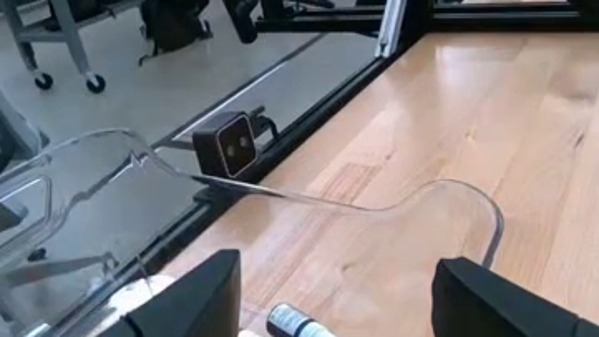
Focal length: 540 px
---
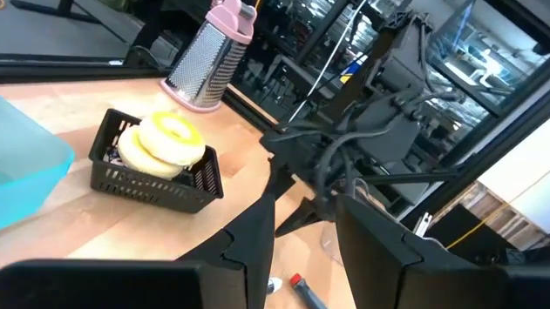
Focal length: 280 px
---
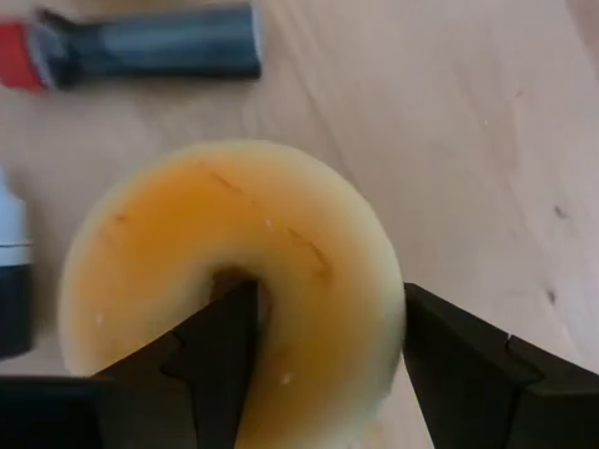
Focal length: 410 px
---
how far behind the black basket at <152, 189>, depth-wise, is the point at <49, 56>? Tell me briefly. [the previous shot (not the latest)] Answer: 1681 mm farther.
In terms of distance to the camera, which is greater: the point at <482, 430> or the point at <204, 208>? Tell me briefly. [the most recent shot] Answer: The point at <204, 208>, I'd say.
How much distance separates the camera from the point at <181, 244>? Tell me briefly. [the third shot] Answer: The camera is 88 mm from the point at <181, 244>.
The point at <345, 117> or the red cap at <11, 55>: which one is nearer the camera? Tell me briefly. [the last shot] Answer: The red cap at <11, 55> is closer.
